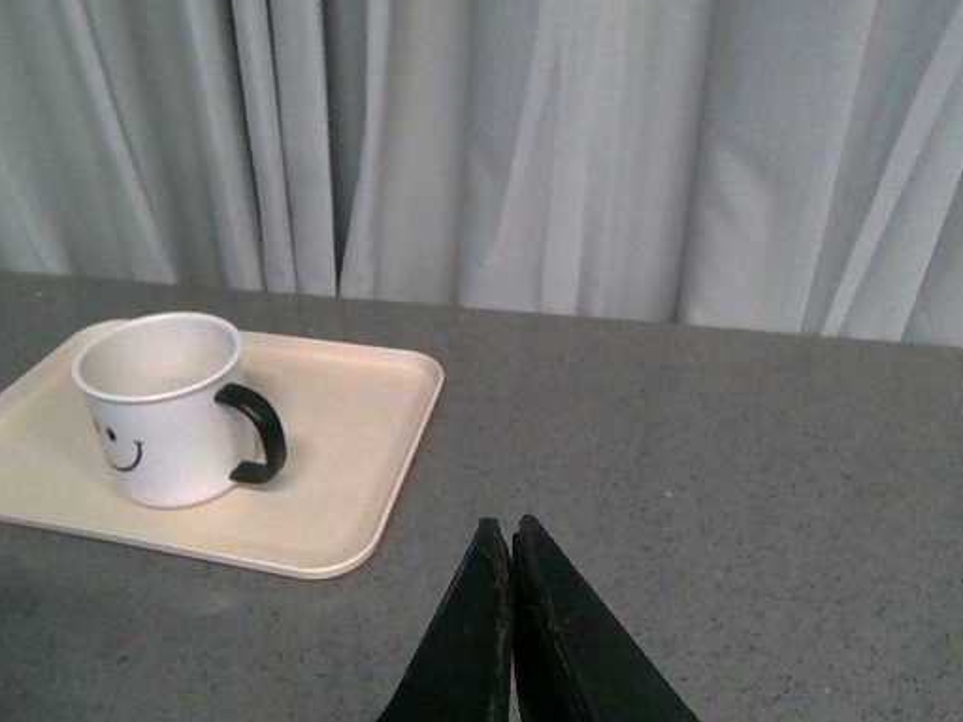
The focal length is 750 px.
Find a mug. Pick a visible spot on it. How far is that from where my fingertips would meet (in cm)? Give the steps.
Where the fingertips would meet: at (507, 539), depth ≈ 10.0 cm
Mug: at (157, 410), depth ≈ 40.0 cm
Forward = object depth - fingertip depth = 40.0 - 10.0 = 30.0 cm
Right of the fingertips ≈ -16.4 cm
Down from the fingertips ≈ -0.2 cm
Distance = √(forward² + right² + down²) = √(30.0² + (-16.4)² + (-0.2)²) = 34.2 cm
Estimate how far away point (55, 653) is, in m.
0.366
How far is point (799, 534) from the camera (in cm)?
43.2
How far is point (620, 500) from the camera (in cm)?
45.8
